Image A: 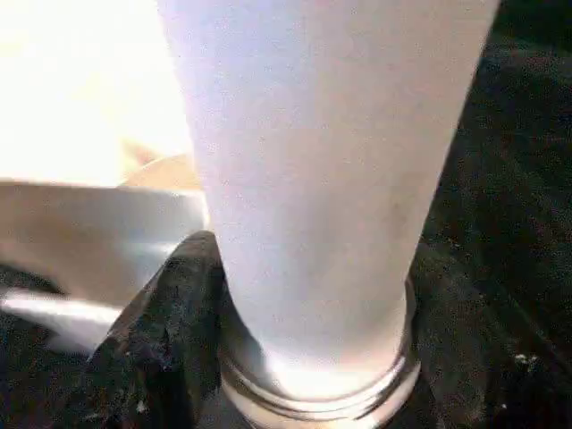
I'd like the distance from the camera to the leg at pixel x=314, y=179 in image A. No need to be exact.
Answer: 0.05 m
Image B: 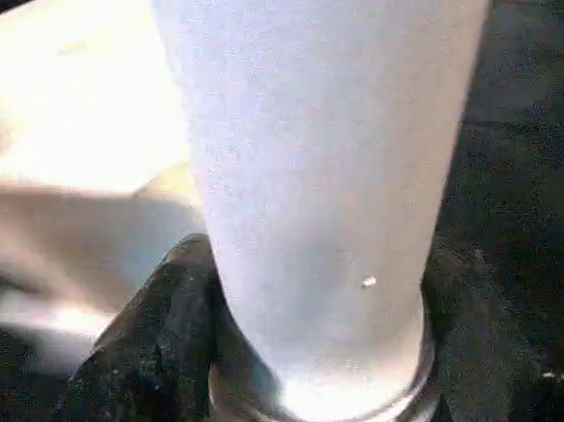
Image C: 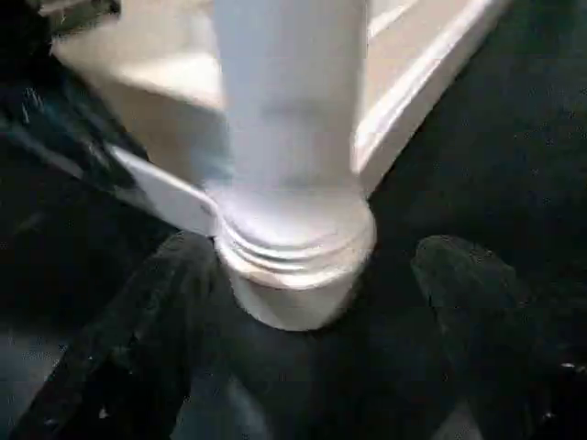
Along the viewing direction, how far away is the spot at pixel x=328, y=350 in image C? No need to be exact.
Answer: 0.14 m
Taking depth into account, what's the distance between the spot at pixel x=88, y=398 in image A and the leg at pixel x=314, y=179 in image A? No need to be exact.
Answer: 0.05 m
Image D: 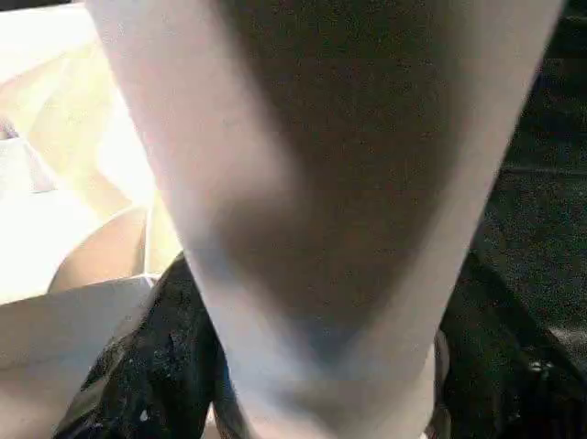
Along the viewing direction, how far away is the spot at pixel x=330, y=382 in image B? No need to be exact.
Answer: 0.08 m
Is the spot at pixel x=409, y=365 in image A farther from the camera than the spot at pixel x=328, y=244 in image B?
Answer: Yes
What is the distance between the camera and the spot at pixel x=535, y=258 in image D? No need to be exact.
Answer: 0.17 m
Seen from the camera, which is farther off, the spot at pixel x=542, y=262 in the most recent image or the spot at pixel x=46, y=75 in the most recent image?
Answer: The spot at pixel x=46, y=75 in the most recent image
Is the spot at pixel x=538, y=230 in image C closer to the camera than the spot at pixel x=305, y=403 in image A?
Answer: No
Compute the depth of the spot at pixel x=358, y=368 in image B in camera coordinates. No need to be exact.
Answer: 0.08 m
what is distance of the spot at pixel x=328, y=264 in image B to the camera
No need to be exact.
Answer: 0.06 m
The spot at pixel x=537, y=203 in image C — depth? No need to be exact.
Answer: 0.20 m
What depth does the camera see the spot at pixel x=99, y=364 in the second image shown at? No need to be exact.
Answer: 0.06 m
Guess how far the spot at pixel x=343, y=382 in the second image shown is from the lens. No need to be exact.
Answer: 0.08 m
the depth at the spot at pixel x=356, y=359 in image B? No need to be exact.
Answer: 0.07 m
